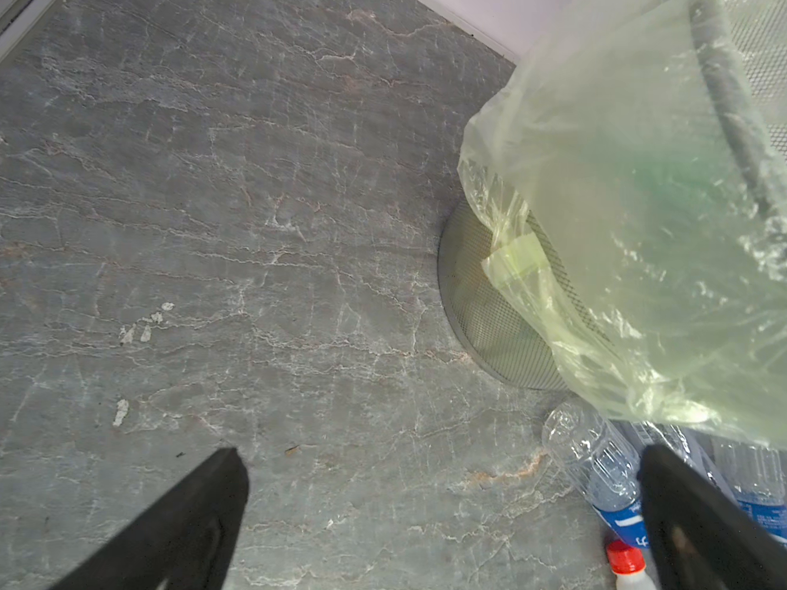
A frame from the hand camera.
**Question:** Would the gripper still be short of the red cap after advancing 59 millimeters in the direction it points?
[1] No
[2] Yes
**Answer:** 2

**Question:** Looking at the wrist feed, should the fingers be moved up or down to point at the red cap?
[1] up
[2] down
**Answer:** 2

**Question:** how far left-right is the red cap relative to the hand
[1] 181 millimeters to the left
[2] 181 millimeters to the right
**Answer:** 2

